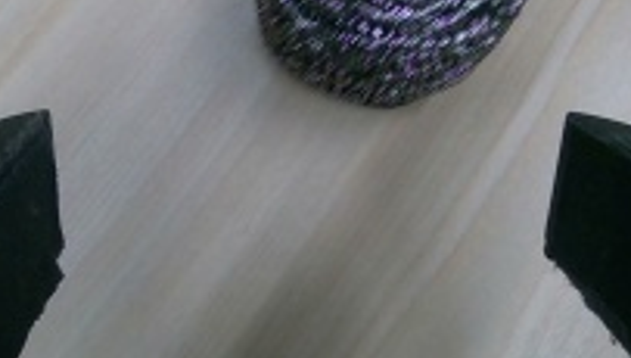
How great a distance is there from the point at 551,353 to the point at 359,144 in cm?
6.0

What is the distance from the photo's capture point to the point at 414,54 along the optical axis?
132 millimetres

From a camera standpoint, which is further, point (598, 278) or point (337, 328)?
point (337, 328)

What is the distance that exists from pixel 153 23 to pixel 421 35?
0.233ft

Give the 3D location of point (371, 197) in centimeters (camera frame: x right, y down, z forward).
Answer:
(1.2, 0.4, 15.8)

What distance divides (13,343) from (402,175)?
10.0 cm

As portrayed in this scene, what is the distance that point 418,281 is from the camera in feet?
0.51

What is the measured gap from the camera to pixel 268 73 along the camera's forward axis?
0.535ft

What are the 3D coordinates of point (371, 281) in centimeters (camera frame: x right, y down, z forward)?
(1.2, 2.2, 15.4)

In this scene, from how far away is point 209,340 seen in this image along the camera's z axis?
15.0 cm

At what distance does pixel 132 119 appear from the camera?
159 millimetres

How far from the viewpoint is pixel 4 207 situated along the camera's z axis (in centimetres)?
7.7

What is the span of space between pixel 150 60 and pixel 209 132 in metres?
0.02

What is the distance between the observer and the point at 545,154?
0.16 m

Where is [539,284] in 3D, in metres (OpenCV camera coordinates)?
(0.048, 0.023, 0.156)

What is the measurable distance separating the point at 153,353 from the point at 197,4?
8.4cm

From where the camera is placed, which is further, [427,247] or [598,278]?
[427,247]

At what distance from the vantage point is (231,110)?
161 millimetres

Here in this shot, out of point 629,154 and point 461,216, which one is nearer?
point 629,154

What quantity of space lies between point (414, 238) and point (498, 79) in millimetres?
44

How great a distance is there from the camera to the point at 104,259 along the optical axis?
152 millimetres
